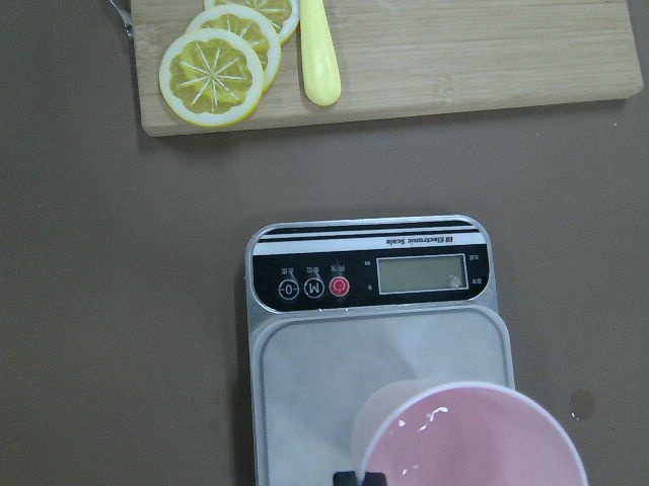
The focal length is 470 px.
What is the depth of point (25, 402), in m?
0.261
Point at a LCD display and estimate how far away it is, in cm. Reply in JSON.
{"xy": [440, 272], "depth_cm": 27.8}
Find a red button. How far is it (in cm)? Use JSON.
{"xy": [339, 284], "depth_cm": 26.9}
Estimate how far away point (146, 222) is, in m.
0.281
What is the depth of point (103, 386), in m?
0.267
